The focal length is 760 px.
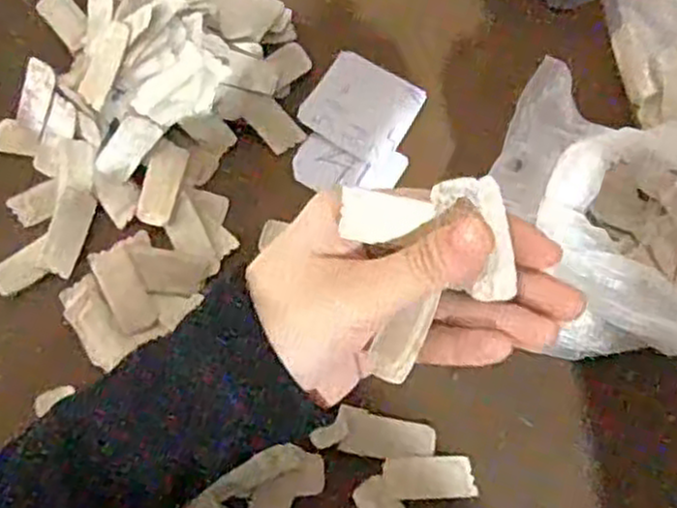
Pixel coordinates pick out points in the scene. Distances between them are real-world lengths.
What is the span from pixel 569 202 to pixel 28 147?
0.871ft

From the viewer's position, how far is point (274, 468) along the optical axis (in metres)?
0.355

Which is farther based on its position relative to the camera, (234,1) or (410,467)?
(234,1)

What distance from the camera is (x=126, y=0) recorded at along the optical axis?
0.366 m

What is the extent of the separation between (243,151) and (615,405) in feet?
0.721

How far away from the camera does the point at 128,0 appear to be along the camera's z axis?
1.201 ft

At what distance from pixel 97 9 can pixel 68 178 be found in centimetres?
8.6

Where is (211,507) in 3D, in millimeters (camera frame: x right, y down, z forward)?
(-56, 112, 354)

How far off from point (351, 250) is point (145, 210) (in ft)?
0.497

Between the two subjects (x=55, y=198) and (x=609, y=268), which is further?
(x=55, y=198)

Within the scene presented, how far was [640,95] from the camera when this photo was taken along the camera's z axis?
37.7cm

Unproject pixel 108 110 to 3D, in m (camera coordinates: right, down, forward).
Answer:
(-0.110, -0.070, 0.368)

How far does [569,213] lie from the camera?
0.303m

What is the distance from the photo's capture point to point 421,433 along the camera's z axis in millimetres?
357

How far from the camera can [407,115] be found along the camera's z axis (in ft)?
1.281

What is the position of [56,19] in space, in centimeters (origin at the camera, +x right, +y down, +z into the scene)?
(-15.0, -12.6, 40.5)

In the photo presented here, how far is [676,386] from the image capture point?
35.3 centimetres

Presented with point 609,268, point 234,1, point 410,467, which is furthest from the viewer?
point 234,1

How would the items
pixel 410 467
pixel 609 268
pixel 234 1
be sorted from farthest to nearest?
1. pixel 234 1
2. pixel 410 467
3. pixel 609 268

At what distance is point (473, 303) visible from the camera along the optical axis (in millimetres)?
266

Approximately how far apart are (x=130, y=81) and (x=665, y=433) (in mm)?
299

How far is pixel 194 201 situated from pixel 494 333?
180mm
